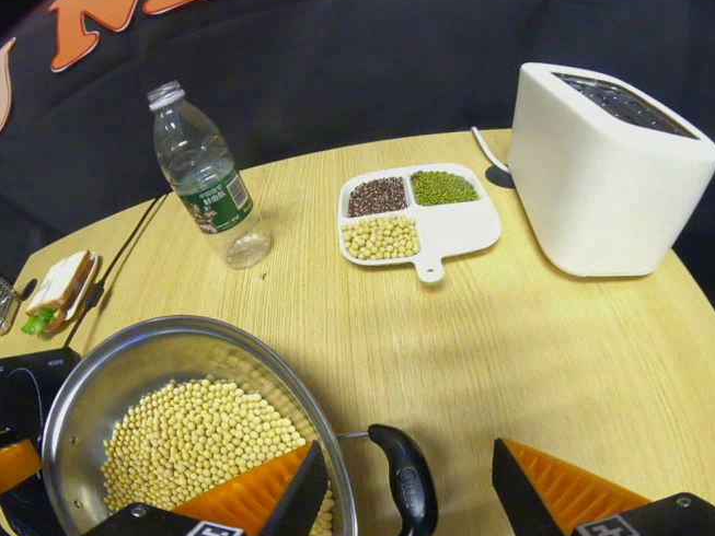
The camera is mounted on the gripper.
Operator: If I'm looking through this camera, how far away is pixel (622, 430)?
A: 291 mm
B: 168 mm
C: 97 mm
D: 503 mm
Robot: B
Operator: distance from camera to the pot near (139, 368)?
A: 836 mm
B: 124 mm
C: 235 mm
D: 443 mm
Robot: C
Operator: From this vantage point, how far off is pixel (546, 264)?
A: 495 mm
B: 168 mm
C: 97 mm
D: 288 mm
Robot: D
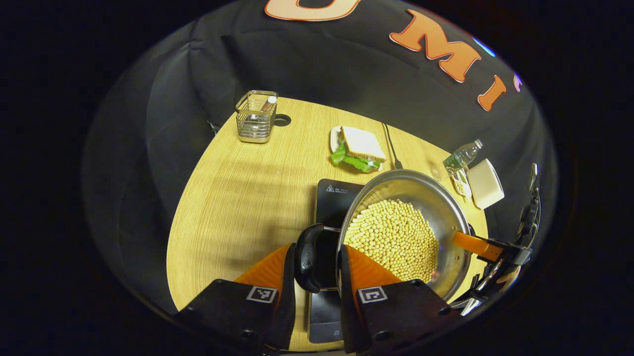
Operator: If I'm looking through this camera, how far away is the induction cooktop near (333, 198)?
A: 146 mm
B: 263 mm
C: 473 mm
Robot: B
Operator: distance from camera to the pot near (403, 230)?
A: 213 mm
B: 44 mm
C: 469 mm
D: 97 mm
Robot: A
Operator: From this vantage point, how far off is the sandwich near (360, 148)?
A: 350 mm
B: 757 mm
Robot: A
